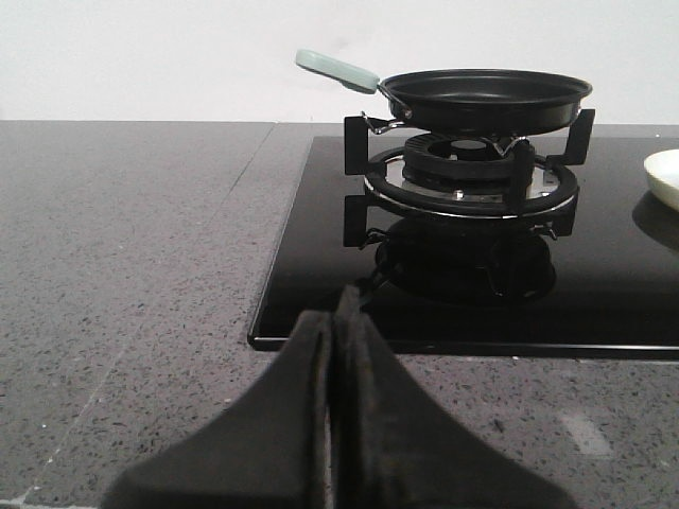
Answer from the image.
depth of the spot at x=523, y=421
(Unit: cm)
21.0
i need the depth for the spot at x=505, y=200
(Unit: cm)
38.6
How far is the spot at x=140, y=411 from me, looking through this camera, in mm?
214
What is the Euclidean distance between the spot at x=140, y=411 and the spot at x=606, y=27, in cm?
68.9
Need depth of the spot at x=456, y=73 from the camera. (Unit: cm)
49.2
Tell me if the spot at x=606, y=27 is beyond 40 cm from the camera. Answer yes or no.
yes
